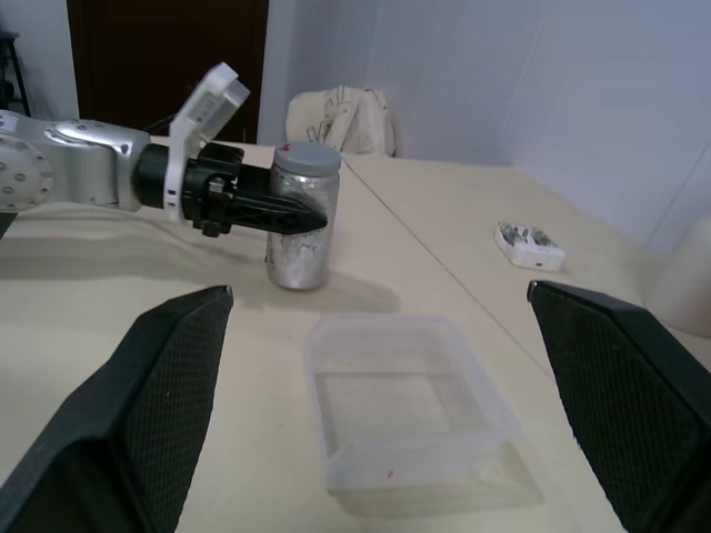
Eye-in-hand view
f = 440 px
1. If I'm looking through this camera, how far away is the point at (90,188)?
0.314 metres
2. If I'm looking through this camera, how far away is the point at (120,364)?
0.065 metres
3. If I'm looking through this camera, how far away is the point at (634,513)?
0.067 metres
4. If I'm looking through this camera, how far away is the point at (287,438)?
0.257 metres
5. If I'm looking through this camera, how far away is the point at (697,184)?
0.623 metres
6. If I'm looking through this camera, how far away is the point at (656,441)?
0.063 metres
